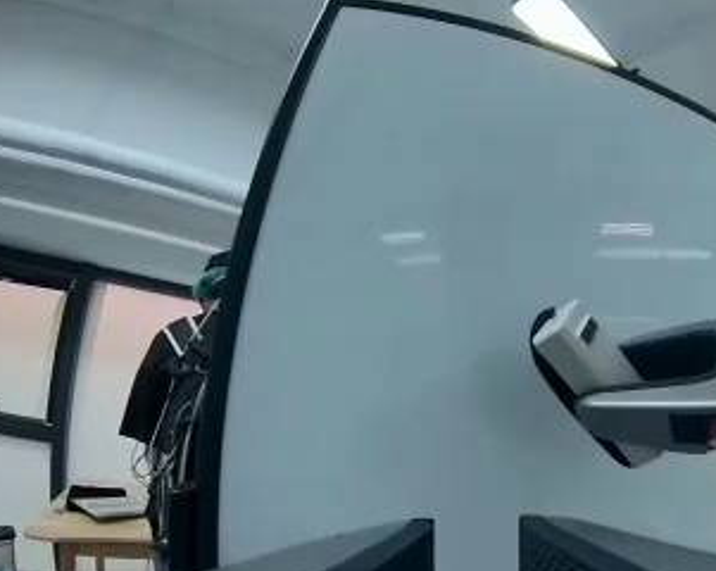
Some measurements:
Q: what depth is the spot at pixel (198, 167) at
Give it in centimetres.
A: About 182.8 centimetres.
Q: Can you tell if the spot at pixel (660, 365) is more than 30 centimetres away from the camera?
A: No.
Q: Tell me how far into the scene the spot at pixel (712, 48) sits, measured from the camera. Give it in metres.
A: About 1.412 metres.
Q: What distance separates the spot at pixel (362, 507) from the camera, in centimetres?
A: About 25.4 centimetres.
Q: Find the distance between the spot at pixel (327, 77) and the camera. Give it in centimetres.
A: About 39.8 centimetres.
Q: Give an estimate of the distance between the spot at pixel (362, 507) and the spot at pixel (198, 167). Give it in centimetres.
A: About 191.4 centimetres.
